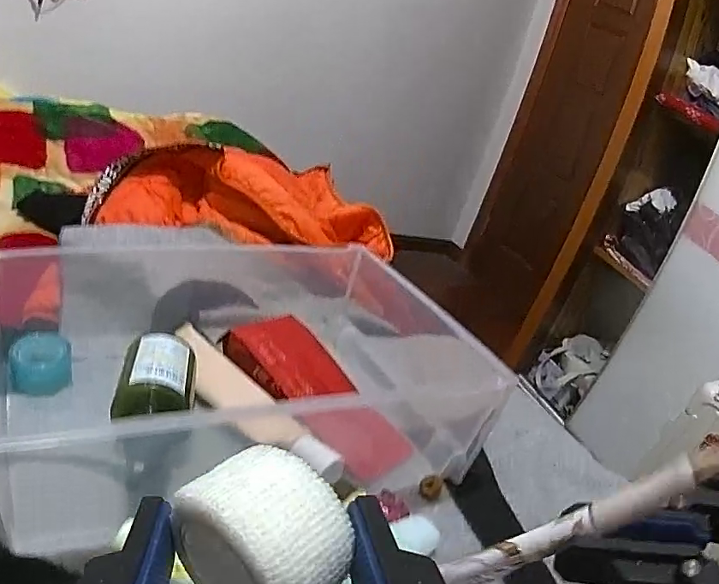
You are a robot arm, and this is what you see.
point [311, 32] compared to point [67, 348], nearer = point [67, 348]
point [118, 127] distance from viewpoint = 823 mm
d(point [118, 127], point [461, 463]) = 809 mm
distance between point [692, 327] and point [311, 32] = 1559 mm
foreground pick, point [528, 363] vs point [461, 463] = point [461, 463]
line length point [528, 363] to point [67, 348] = 1596 mm
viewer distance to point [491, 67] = 2292 mm
